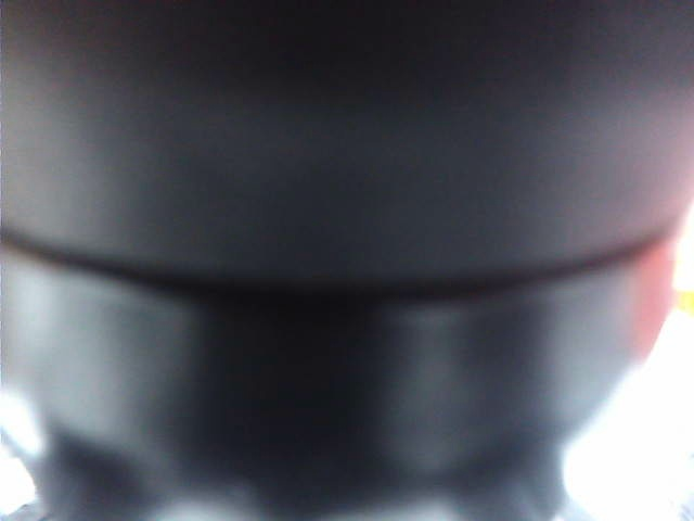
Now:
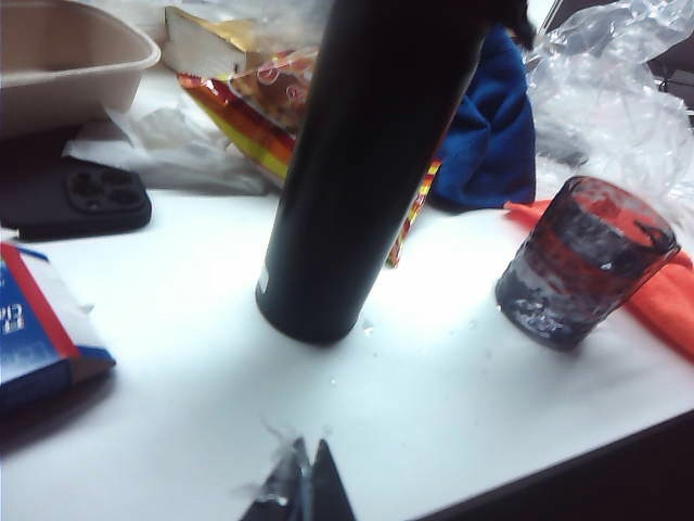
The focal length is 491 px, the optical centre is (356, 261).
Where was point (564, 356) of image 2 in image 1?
out of view
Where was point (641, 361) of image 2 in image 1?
out of view
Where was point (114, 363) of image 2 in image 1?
out of view
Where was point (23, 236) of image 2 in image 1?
out of view
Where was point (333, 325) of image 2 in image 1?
out of view
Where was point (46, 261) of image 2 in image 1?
out of view
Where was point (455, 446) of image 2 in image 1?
out of view
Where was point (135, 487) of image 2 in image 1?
out of view
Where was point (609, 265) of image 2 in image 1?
out of view
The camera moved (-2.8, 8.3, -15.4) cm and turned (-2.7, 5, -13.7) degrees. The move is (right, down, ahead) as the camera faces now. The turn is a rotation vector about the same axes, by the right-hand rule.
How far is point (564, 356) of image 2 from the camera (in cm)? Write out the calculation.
Same point in image 1: out of view, so can't triangulate
Depth ~ 34.3 cm
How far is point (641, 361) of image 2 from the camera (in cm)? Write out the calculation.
Same point in image 1: out of view, so can't triangulate
Depth ~ 36.7 cm
